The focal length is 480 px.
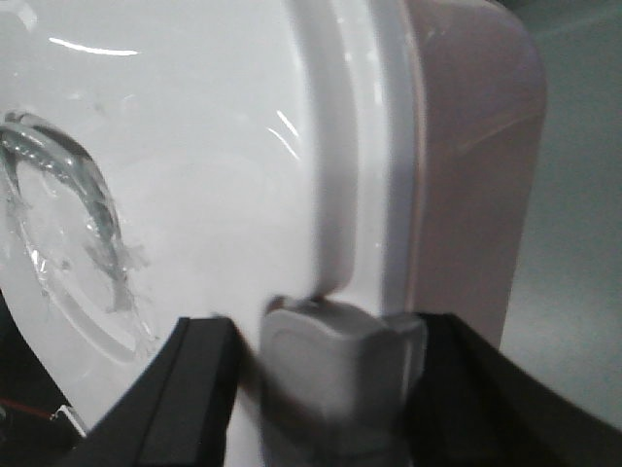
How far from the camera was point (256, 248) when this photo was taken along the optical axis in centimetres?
10.4

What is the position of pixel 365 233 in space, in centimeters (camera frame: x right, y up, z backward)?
(1.1, -0.3, -9.5)

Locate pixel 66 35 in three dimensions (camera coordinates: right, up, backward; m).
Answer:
(-0.064, 0.048, -0.129)

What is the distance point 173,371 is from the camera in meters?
0.090

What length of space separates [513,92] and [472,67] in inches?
0.63

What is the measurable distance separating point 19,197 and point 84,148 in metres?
0.079

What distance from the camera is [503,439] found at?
75 mm

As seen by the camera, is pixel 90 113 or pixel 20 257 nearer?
pixel 90 113

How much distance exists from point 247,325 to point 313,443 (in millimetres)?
29

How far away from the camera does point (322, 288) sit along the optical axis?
9.7 centimetres

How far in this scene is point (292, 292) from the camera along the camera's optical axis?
0.325ft

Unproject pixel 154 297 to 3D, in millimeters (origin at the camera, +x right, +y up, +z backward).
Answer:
(-47, -24, -146)

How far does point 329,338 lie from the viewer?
0.085 m

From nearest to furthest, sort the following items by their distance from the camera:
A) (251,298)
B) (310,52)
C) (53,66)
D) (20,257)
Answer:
1. (310,52)
2. (251,298)
3. (53,66)
4. (20,257)

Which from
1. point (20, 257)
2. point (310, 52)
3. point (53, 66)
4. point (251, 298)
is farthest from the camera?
point (20, 257)

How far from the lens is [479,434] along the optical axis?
0.076m

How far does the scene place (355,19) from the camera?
85 millimetres

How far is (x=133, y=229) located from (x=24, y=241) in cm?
11.0

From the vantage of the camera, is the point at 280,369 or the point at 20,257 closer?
the point at 280,369

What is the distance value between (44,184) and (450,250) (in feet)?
0.467

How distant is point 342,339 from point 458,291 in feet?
0.141

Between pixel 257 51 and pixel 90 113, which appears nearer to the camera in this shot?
pixel 257 51

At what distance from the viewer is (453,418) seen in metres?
0.079
